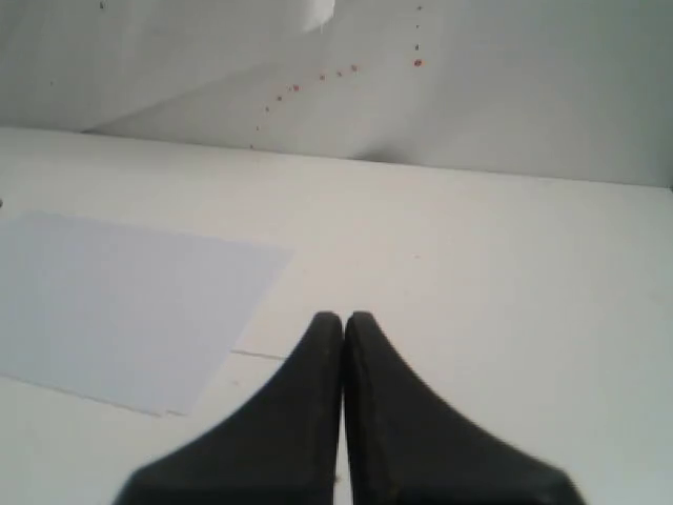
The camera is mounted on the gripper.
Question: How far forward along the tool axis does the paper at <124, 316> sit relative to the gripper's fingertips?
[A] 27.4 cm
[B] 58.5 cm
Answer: [A] 27.4 cm

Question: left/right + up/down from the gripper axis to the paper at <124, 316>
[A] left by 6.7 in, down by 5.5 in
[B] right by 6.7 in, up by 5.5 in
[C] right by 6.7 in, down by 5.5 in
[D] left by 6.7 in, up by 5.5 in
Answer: [A] left by 6.7 in, down by 5.5 in

